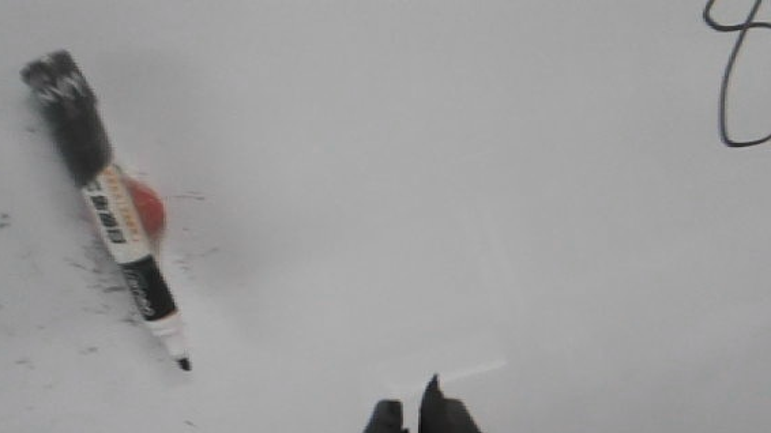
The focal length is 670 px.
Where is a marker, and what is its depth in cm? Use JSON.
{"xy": [66, 98], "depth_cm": 24.5}
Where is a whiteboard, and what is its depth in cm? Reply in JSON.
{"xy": [491, 194], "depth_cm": 33.9}
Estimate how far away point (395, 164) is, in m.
0.32
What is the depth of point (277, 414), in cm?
35.6
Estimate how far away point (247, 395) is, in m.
0.35
